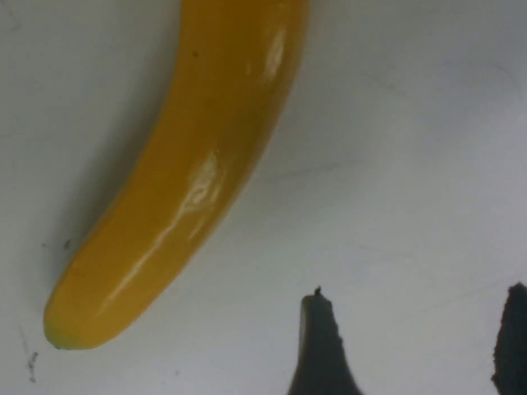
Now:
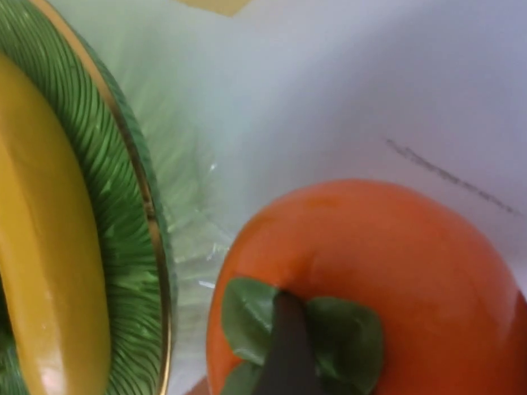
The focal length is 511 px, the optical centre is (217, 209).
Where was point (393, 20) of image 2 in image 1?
out of view
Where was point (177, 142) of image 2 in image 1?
out of view
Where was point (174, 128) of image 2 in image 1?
out of view
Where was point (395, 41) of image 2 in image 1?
out of view
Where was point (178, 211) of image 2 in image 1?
out of view
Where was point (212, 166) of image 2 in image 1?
out of view
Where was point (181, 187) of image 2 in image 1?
out of view
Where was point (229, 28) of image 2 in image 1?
out of view
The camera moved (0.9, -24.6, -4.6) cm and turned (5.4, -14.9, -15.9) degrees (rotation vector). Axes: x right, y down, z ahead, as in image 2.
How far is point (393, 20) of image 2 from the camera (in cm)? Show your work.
Same point in image 1: out of view, so can't triangulate
Depth ≈ 13.6 cm
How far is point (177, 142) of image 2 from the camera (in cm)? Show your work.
Same point in image 1: out of view, so can't triangulate
Depth ≈ 18.0 cm
